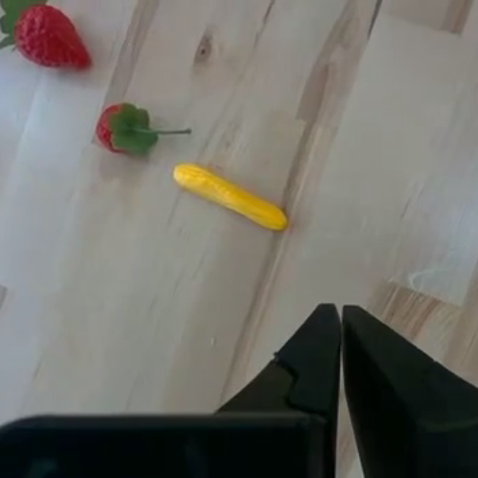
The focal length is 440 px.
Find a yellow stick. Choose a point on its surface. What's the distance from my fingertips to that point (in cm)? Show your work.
Where the fingertips would meet: at (339, 323), depth ≈ 11.0 cm
Yellow stick: at (195, 179), depth ≈ 23.2 cm
Forward = object depth − fingertip depth = 23.2 − 11.0 = 12.2 cm
Right of the fingertips ≈ -6.4 cm
Down from the fingertips ≈ -5.4 cm
Total distance = √(forward² + right² + down²) = √(12.2² + (-6.4)² + (-5.4)²) = 14.8 cm
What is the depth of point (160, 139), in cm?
24.5
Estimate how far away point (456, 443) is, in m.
0.046
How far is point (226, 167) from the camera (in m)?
0.239
